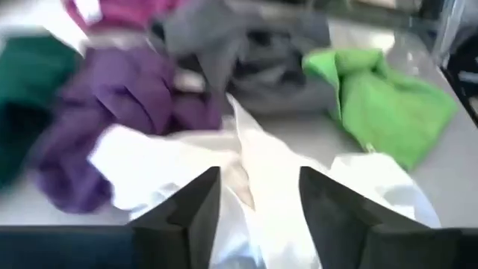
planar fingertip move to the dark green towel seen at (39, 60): left by 227 mm, up by 44 mm
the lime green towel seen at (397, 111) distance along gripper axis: 195 mm
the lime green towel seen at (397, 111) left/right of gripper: right
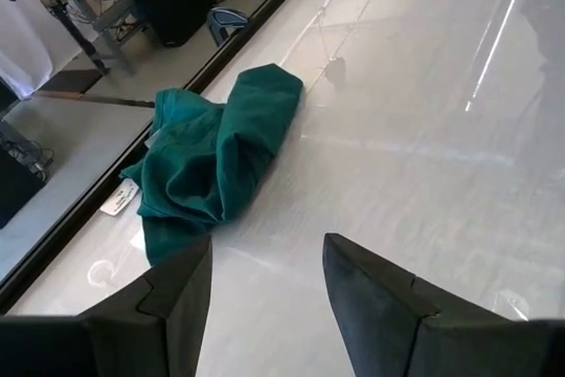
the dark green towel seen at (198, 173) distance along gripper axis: 189 mm
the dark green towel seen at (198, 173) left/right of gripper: left
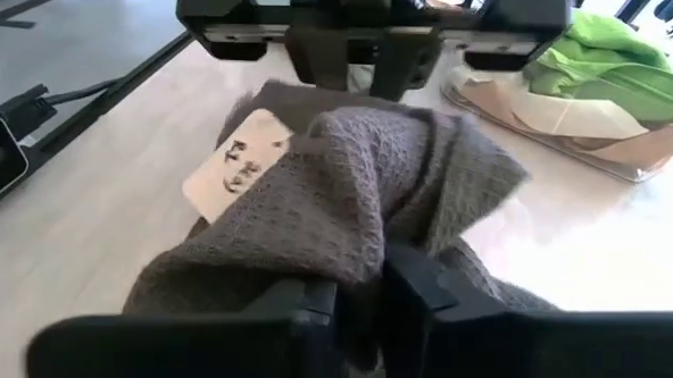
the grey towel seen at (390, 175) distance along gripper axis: 6 mm
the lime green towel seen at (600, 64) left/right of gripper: right
